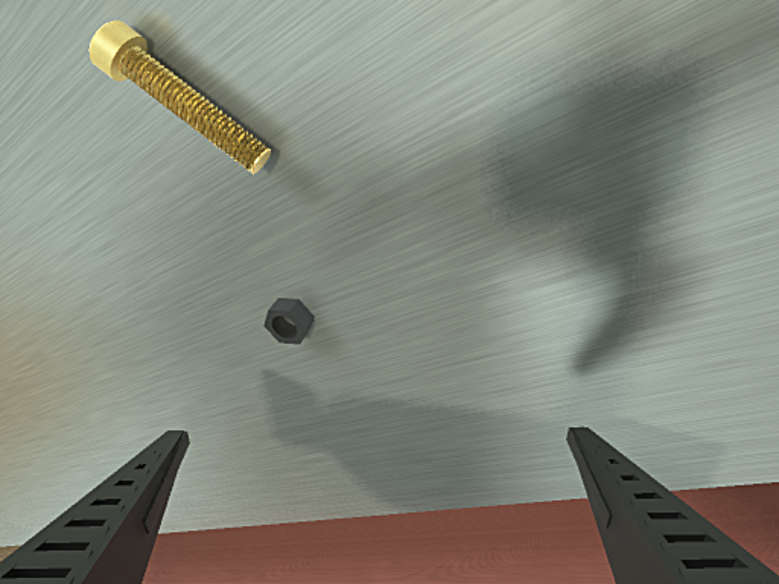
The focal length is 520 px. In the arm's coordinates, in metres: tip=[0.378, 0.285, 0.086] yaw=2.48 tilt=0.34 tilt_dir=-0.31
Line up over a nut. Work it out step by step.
Nut: at (283, 326)
Spot straight below the gripper: (409, 361)
Error right in the image ~ -0.041 m
Error up in the image ~ 0.006 m
Image right, in the arm's axes = (cos(yaw), sin(yaw)) = (cos(2.48), sin(2.48)) = (-0.789, 0.614)
Image up, in the arm's axes = (-sin(yaw), cos(yaw)) = (-0.614, -0.789)
Move = error right * image right + error up * image up = -0.041 * (-0.789, 0.614) + 0.006 * (-0.614, -0.789) = (0.029, -0.030) m
Goal = tip + move = (0.378, 0.285) + (0.029, -0.030) = (0.407, 0.255) m
Distance to move = sqrt(0.029**2 + (-0.030)**2) = 0.042 m
Lined up to begin with (within 0.02 m)? 0.042 >= 0.02, so no
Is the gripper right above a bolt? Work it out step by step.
Bolt: at (133, 63)
Spot straight below the gripper: (409, 361)
Error right in the image ~ -0.069 m
Error up in the image ~ 0.083 m
Image right, in the arm's axes = (cos(yaw), sin(yaw)) = (cos(2.48), sin(2.48)) = (-0.789, 0.614)
Image up, in the arm's axes = (-sin(yaw), cos(yaw)) = (-0.614, -0.789)
Move = error right * image right + error up * image up = -0.069 * (-0.789, 0.614) + 0.083 * (-0.614, -0.789) = (0.003, -0.108) m
Goal = tip + move = (0.378, 0.285) + (0.003, -0.108) = (0.381, 0.177) m
Distance to move = sqrt(0.003**2 + (-0.108)**2) = 0.108 m
Lined up (within 0.02 m)? 0.108 >= 0.02, so no
